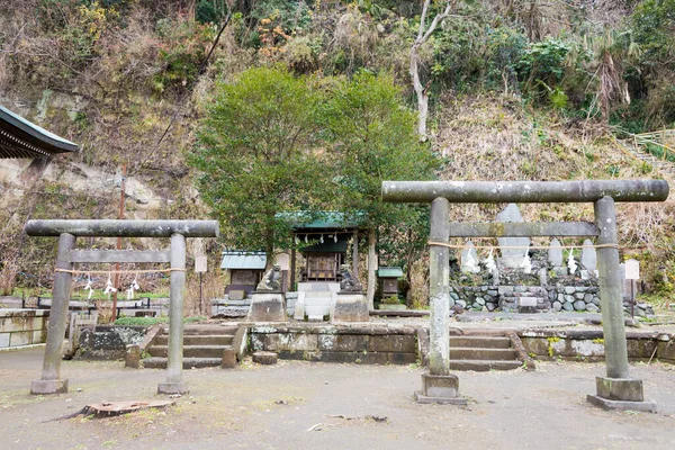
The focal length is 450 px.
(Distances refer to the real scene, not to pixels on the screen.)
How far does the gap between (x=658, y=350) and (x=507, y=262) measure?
7536 millimetres

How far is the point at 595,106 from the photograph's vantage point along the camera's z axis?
72.9 feet

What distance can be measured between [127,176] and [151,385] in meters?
17.2

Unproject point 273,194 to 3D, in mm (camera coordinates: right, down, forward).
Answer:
(-1820, -886, 12961)

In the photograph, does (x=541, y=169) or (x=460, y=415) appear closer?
(x=460, y=415)

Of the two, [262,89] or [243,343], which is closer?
[243,343]

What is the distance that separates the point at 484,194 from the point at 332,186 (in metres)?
8.09

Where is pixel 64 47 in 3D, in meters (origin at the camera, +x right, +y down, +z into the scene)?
(-13.28, -8.62, 22.03)

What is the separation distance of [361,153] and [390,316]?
16.2 ft

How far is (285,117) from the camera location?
44.4 feet

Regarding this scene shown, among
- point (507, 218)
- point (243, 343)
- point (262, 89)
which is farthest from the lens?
point (507, 218)

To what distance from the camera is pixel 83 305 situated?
1432 cm

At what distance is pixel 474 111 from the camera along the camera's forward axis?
22391 mm

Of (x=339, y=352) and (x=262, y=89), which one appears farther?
(x=262, y=89)

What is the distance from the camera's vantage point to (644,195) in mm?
5820

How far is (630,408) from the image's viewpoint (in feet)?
17.6

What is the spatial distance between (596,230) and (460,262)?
35.9 feet

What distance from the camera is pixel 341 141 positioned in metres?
14.3

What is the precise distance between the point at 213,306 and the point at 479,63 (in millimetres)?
17297

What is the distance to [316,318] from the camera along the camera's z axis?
40.7ft

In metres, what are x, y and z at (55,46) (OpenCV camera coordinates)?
(-13.65, -8.64, 21.92)

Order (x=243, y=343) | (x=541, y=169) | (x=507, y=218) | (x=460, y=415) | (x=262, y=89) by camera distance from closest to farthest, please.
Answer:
(x=460, y=415) → (x=243, y=343) → (x=262, y=89) → (x=507, y=218) → (x=541, y=169)

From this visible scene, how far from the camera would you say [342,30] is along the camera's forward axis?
73.2 ft
